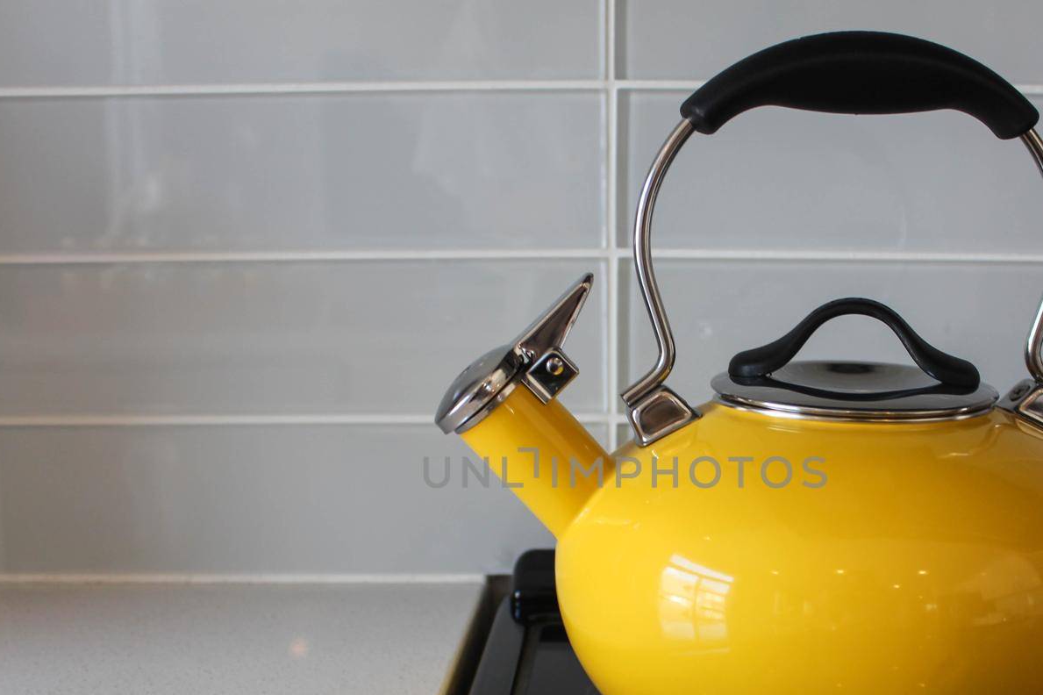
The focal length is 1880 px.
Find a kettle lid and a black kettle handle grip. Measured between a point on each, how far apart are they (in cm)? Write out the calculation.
Kettle lid: at (853, 378), depth ≈ 63.8 cm
Black kettle handle grip: at (860, 83), depth ≈ 61.9 cm
Difference in the image plane ≈ 9.6 cm
Depth difference = 63.8 − 61.9 = 1.9 cm
Straight-line distance = √(difference in the image plane² + depth difference²) = √(9.6² + 1.9²) = 9.8 cm
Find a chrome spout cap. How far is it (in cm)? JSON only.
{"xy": [517, 365], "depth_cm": 62.7}
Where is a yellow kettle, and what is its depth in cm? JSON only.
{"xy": [830, 505], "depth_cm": 59.1}
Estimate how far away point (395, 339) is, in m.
0.819
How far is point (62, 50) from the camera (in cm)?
79.5
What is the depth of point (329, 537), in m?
0.839
